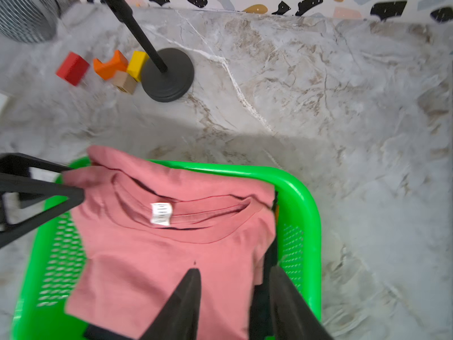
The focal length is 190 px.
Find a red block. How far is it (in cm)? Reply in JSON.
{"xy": [74, 66], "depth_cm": 41.2}
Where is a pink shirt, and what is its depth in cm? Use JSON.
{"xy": [142, 255], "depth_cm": 26.5}
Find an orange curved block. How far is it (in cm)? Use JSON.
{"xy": [105, 68], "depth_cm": 40.1}
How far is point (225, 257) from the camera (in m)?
0.24
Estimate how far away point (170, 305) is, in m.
0.07
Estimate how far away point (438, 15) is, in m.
0.36
